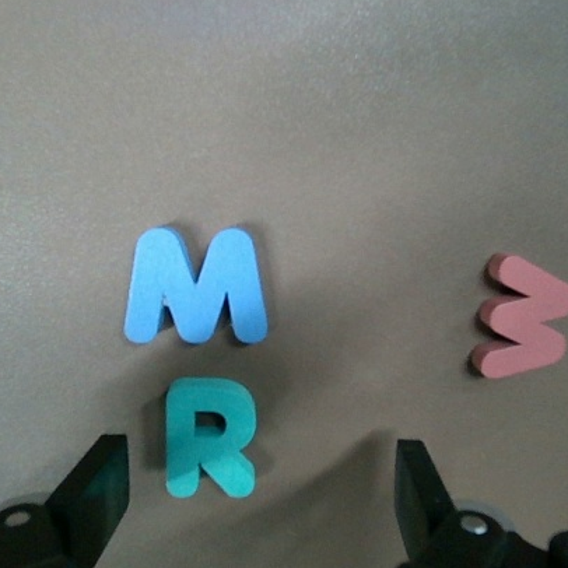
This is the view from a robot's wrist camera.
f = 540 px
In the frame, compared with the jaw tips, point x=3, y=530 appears lower.
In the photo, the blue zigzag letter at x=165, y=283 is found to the left of the gripper.
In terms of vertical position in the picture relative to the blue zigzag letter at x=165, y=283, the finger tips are further down.
